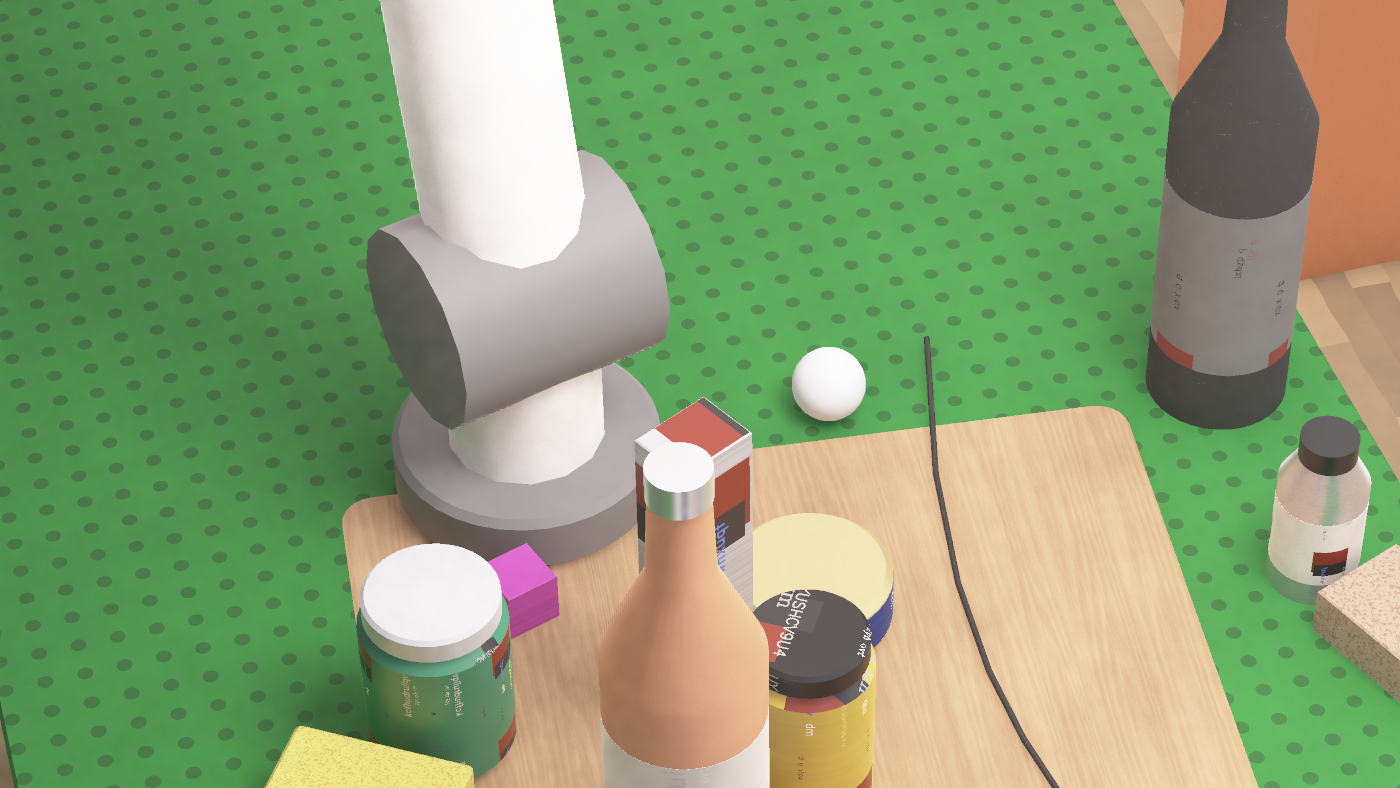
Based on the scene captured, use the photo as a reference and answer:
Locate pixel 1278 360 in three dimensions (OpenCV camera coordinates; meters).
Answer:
(0.308, -0.018, 2.047)

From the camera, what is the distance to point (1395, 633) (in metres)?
1.918

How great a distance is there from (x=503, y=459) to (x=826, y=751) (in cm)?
27.3

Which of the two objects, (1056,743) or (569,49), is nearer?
(1056,743)

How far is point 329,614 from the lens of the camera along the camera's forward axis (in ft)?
6.486

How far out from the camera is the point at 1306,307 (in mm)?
3287

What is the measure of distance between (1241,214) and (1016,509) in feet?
0.650

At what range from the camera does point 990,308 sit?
84.15 inches

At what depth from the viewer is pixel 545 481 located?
1995 millimetres

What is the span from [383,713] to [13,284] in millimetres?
437

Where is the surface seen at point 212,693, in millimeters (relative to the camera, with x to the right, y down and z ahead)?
(-246, 151, 1939)

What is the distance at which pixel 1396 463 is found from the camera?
3.150 m

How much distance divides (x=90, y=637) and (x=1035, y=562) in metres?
0.488

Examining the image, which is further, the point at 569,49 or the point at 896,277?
the point at 569,49

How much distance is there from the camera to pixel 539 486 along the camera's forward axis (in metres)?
1.992

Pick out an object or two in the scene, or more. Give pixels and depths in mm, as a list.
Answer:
- jar [819, 691]: 1781 mm
- bottle [1318, 510]: 1925 mm

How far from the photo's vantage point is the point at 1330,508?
1924mm

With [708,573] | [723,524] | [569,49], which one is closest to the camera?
[708,573]
